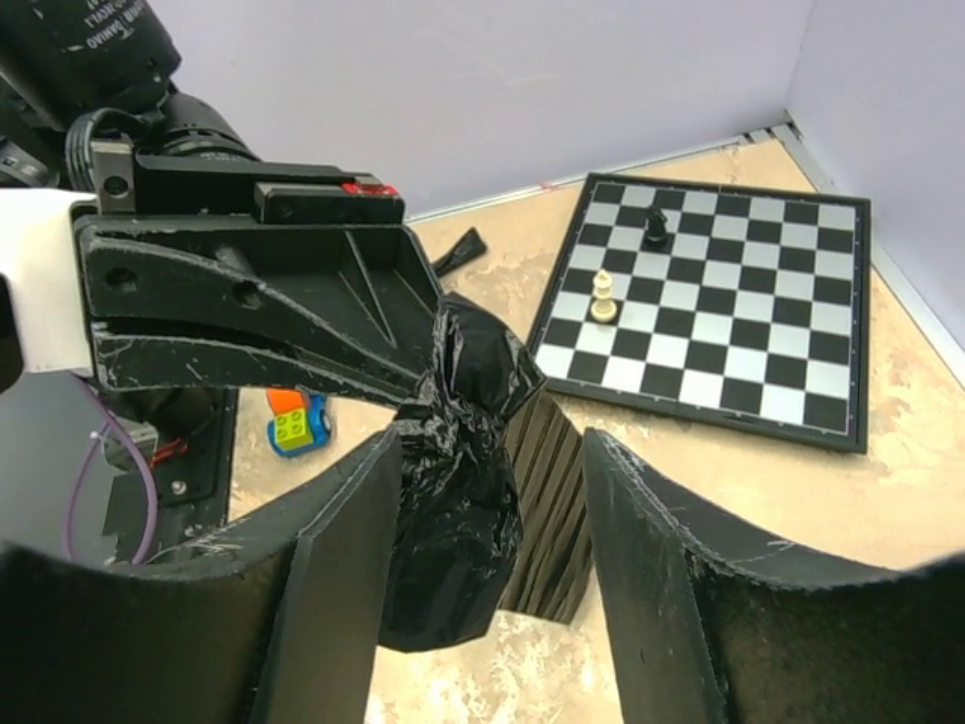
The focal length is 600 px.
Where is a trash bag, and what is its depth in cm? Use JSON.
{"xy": [460, 524], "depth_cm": 15.6}
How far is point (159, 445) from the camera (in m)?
0.615
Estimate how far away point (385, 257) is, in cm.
21.2
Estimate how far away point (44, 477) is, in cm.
63.7
